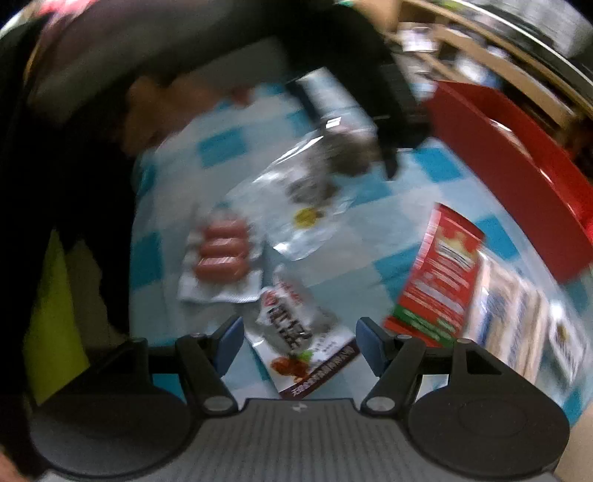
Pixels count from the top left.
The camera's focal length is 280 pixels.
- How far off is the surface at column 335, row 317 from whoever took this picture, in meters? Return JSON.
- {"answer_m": 0.196}
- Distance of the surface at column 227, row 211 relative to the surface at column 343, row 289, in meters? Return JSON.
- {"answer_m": 0.123}
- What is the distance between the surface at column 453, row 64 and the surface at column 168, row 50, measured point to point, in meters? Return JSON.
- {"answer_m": 1.344}
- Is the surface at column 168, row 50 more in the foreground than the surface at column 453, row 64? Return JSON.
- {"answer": true}
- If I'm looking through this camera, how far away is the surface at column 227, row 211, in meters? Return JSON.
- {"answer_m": 0.243}
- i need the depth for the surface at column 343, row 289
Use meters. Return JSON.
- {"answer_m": 0.207}
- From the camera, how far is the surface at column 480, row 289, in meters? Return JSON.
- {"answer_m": 0.186}
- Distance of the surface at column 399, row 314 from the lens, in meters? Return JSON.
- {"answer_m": 0.190}
